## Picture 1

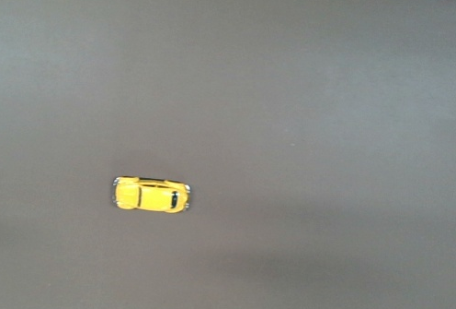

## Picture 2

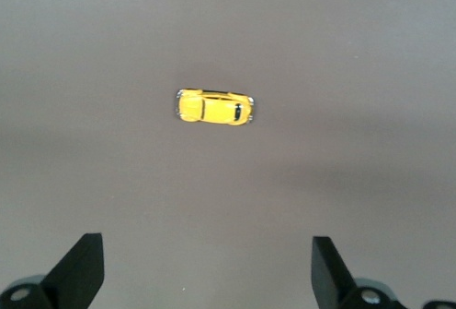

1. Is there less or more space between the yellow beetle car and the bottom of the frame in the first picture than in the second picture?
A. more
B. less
B
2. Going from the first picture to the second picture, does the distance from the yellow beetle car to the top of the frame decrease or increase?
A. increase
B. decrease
B
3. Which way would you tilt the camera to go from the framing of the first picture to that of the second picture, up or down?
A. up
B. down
B
